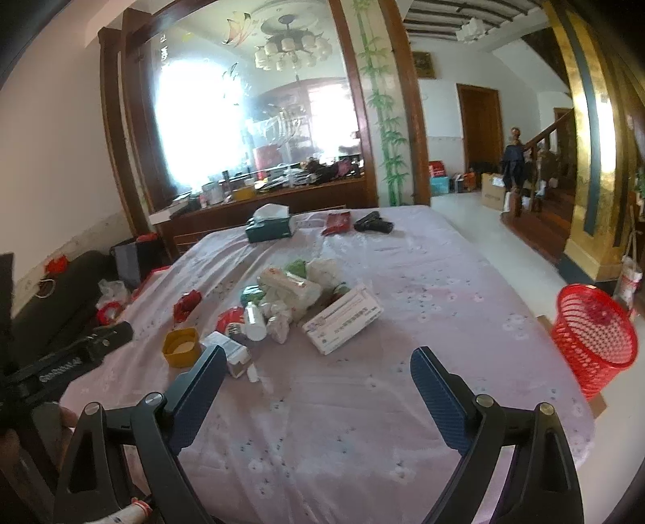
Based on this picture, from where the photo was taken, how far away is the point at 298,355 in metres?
0.338

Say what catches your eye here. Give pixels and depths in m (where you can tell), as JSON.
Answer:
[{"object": "flat white box", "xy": [342, 319], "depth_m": 0.345}, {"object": "red mesh basket", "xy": [595, 337]}]

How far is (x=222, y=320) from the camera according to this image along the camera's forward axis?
1.325 ft

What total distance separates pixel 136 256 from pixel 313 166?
1.063 meters

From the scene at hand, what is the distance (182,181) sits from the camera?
1335mm

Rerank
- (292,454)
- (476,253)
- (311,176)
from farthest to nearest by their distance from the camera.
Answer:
(311,176), (476,253), (292,454)

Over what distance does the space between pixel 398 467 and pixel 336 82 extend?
1.504 m

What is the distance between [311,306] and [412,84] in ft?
3.494

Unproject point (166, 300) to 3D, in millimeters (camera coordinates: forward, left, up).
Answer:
(552, 390, -56)

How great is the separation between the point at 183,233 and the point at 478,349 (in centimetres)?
142.0

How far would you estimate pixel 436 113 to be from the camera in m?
3.443

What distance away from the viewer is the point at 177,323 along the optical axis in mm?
452

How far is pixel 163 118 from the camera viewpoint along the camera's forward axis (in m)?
1.128

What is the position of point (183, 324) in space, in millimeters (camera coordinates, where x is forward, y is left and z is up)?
(443, 271, -94)

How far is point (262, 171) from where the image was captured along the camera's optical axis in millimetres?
1151

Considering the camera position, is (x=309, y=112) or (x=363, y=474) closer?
(x=363, y=474)

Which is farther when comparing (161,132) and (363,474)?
(161,132)

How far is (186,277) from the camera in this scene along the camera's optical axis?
2.133ft
